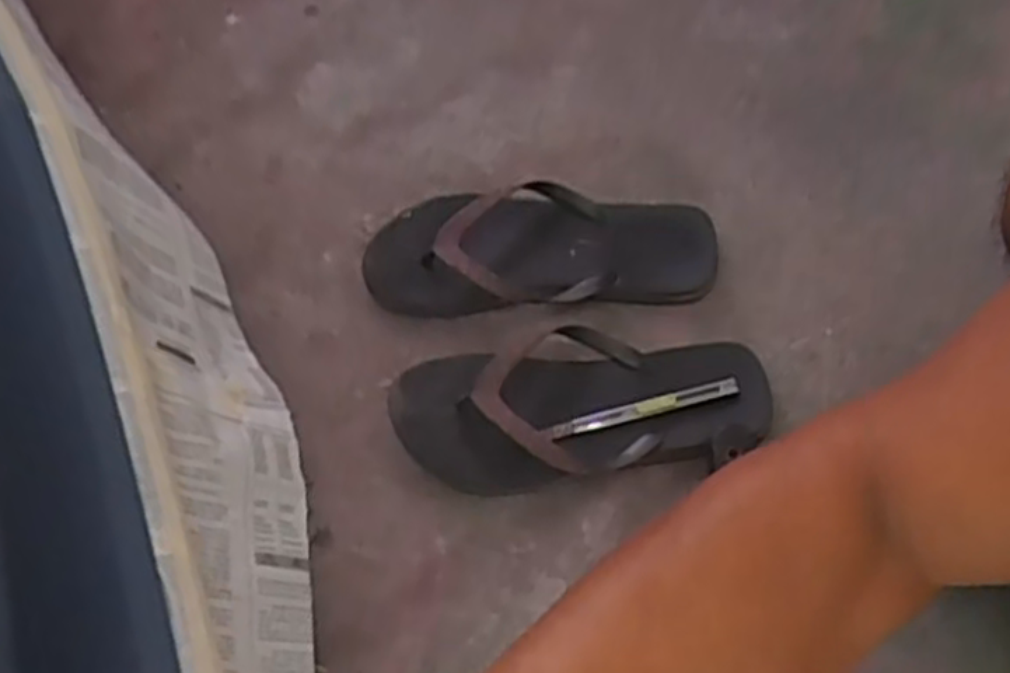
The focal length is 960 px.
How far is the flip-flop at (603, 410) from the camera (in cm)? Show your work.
Opposite edges: (394, 427), (769, 381)
Actual size ≈ 27.1 cm
Size in the image = √((769 − 394)² + (427 − 381)²) = 378 px
Depth = focal length × actual size / size in the image = 960 × 27.1 / 378 = 68.8 cm
